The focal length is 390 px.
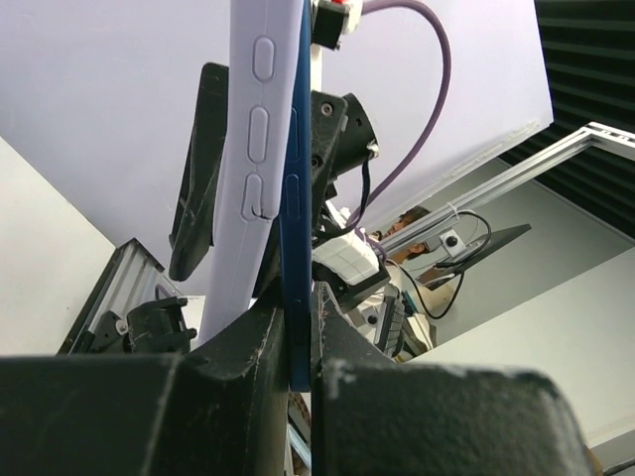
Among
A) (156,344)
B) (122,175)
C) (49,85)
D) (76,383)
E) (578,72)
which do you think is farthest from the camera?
(578,72)

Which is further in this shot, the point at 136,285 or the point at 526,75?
the point at 526,75

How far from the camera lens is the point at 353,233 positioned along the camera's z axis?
1.577ft

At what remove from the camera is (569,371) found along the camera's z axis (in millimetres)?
2138

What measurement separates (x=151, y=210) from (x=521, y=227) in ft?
2.28

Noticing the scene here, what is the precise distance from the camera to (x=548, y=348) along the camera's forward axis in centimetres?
227.1

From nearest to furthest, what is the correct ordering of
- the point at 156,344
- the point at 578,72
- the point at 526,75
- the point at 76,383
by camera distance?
the point at 76,383
the point at 156,344
the point at 526,75
the point at 578,72

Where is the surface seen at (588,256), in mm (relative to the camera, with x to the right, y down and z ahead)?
(1870, 95, 2639)

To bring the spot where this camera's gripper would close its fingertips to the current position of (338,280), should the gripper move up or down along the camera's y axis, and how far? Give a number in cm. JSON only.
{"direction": "down", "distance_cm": 3.7}

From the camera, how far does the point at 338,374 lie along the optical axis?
3.4cm

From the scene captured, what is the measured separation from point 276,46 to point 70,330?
57.9 cm

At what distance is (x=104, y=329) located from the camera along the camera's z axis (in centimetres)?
57.3

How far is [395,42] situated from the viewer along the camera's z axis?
725 mm

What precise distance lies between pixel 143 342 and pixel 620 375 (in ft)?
8.05

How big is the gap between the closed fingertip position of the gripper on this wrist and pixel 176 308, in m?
0.41

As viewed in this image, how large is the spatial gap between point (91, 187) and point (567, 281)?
2.84m

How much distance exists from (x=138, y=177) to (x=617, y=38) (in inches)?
99.70

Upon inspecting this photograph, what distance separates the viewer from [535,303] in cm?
249.0

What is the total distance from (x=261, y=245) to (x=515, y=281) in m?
3.04

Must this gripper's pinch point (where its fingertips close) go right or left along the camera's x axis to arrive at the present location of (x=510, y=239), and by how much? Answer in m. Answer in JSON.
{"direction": "right", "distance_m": 0.357}

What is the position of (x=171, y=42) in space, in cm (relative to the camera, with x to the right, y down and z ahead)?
(-23.4, -32.5, 62.6)

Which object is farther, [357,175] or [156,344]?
[357,175]

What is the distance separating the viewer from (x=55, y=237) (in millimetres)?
590

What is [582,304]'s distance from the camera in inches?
92.62

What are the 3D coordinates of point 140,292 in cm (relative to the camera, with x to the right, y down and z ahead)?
(-32.4, 9.2, 71.8)

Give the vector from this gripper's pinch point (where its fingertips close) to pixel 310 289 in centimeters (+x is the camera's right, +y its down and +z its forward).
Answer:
(0.3, -0.4, -3.8)

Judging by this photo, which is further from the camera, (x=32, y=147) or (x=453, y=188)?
(x=453, y=188)
